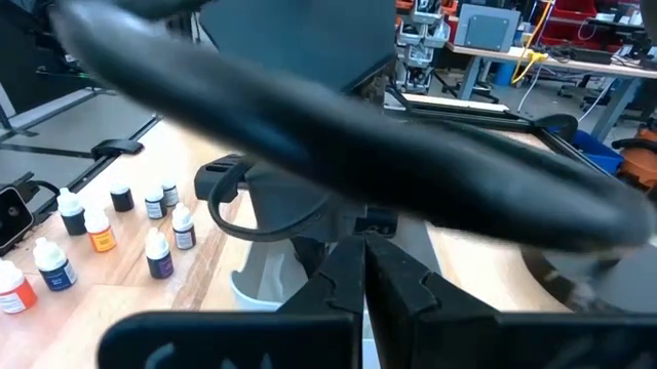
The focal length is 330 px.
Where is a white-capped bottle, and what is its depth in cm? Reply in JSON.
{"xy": [72, 210], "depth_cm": 30.8}
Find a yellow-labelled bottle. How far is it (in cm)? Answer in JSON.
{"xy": [97, 221], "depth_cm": 29.3}
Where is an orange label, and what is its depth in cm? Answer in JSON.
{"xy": [104, 241], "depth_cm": 30.4}
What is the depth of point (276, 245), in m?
0.34
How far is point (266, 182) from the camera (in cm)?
15.6
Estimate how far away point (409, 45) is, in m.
2.06
